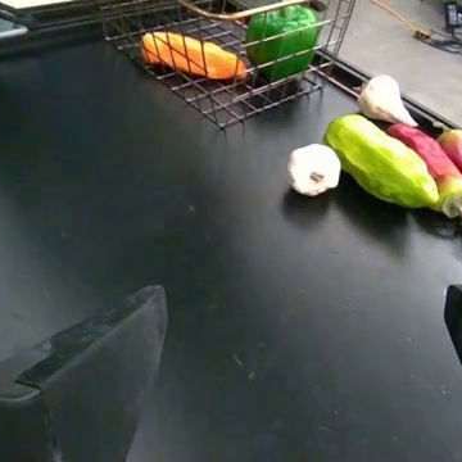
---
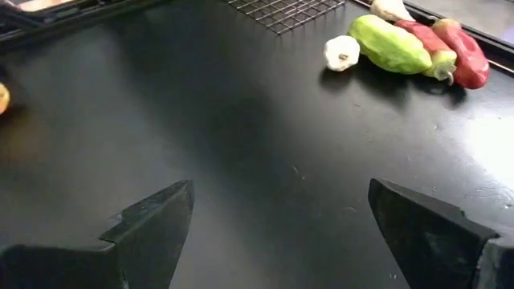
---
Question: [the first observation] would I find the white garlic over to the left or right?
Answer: Right.

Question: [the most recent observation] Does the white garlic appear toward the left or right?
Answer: Right.

